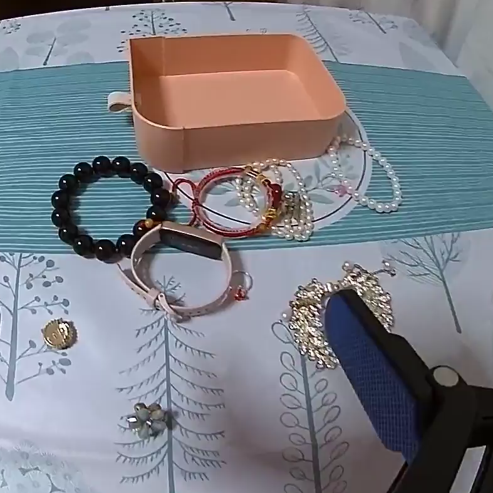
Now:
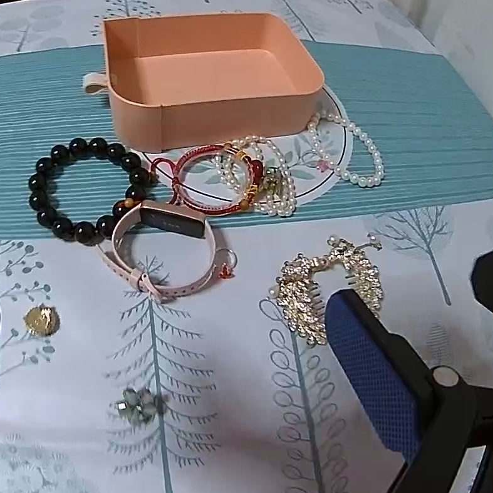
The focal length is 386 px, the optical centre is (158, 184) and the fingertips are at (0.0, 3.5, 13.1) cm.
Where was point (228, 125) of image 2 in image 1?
[249, 148]
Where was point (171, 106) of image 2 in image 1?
[194, 128]
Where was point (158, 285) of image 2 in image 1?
[173, 305]
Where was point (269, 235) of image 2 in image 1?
[285, 259]
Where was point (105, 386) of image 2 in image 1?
[117, 400]
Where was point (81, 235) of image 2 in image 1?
[101, 253]
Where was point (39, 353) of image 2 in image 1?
[55, 365]
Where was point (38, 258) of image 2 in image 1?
[58, 273]
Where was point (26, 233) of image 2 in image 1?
[47, 248]
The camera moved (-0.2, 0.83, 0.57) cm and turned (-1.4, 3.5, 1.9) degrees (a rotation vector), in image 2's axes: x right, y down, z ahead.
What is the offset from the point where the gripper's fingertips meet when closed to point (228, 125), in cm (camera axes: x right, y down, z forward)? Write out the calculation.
Same point in image 1: (249, 148)
Lens distortion: too large to triangulate
Estimated depth ≈ 29.2 cm
Right of the camera = (x - centre x) * depth / focal length = (228 - 158) * 29.2 / 386 = 5.3 cm
Down from the camera = (y - centre y) * depth / focal length = (125 - 184) * 29.2 / 386 = -4.5 cm
Offset = (right, down, depth) - fingertips = (5.3, -4.5, 29.2) - (0.0, 3.5, 13.1) = (5.3, -8.0, 16.1) cm
Between the fingers? no
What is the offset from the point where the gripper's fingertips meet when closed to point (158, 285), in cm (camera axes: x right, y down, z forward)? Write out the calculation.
Same point in image 1: (173, 305)
Lens distortion: small
Without the rotation = (173, 305) rotated by (1.4, -3.5, -1.9) degrees = (153, 294)
Parallax in y = 294 - 285 = 9 px, too small to triangulate
Estimated depth ≈ 22.1 cm
Right of the camera = (x - centre x) * depth / focal length = (158 - 158) * 22.1 / 386 = 0.0 cm
Down from the camera = (y - centre y) * depth / focal length = (285 - 184) * 22.1 / 386 = 5.8 cm
Offset = (right, down, depth) - fingertips = (0.0, 5.8, 22.1) - (0.0, 3.5, 13.1) = (0.0, 2.3, 9.0) cm
Between the fingers? no
